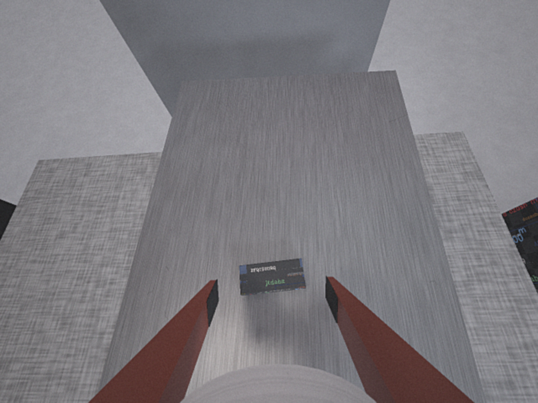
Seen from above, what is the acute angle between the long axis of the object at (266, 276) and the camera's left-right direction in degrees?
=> 6 degrees
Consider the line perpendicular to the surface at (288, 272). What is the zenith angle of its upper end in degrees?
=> 0 degrees
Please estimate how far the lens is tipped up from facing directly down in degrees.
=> 25 degrees
